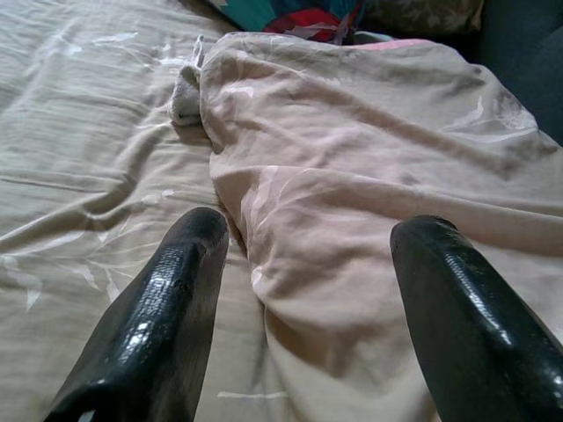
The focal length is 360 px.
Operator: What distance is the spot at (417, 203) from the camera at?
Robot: 26.7 cm
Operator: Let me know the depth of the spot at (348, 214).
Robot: 25.9 cm
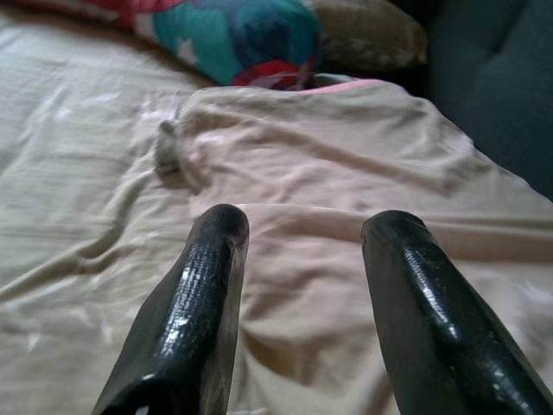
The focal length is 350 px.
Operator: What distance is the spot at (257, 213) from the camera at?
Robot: 31.9 cm
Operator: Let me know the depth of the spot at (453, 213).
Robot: 34.3 cm
